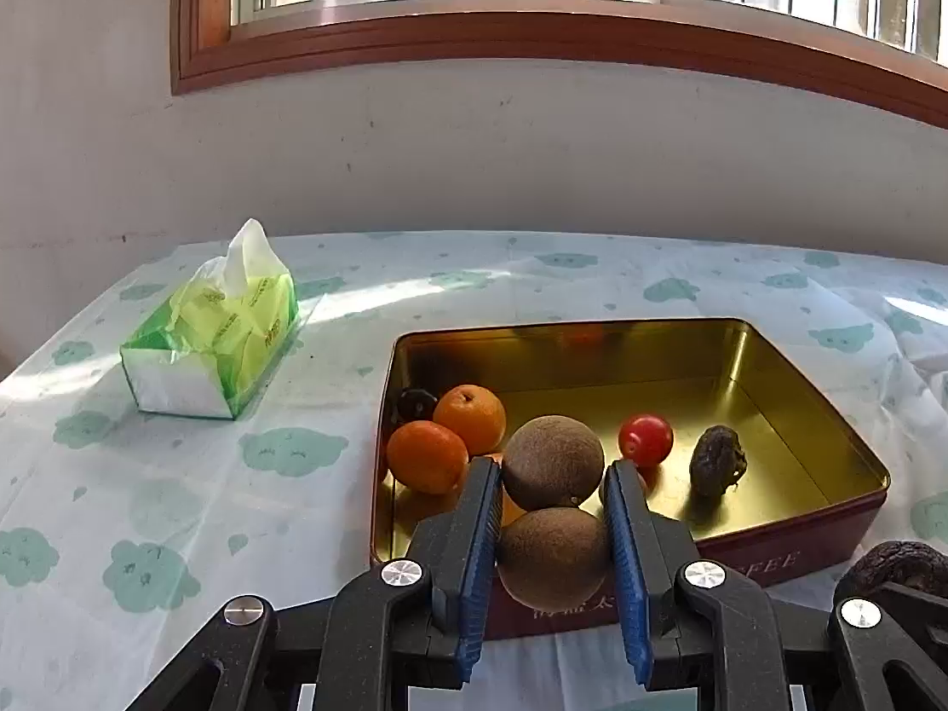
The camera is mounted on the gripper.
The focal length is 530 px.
**Question:** Judging by the image, how wide do you think the red tomato is (millimeters)?
**Answer:** 30 millimeters

**Question:** What distance is the red tomato from the camera at (millimeters)?
**Answer:** 276 millimeters

**Question:** Seen from the camera, which is farther off, the brown kiwi at (554, 458) or the green tissue pack?
**Answer:** the green tissue pack

